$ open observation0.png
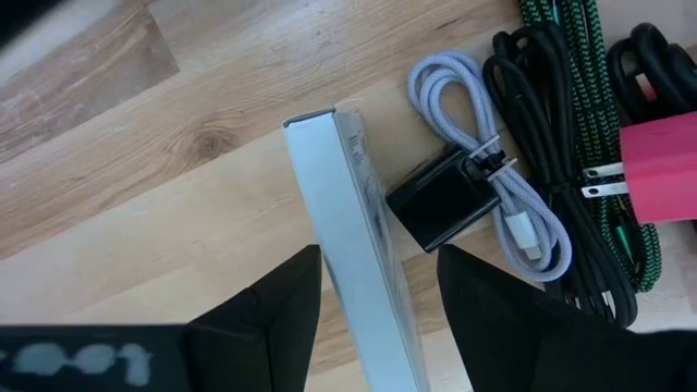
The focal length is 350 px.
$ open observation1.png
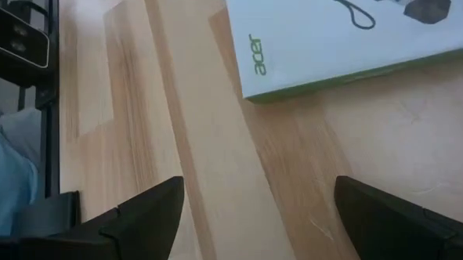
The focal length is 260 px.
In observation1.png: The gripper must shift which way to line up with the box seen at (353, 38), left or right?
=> right
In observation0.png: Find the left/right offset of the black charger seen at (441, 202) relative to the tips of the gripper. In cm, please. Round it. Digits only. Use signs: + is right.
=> +3
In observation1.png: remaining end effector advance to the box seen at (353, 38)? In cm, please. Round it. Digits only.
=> 2
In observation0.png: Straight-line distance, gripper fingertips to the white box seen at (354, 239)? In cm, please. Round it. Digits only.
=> 2
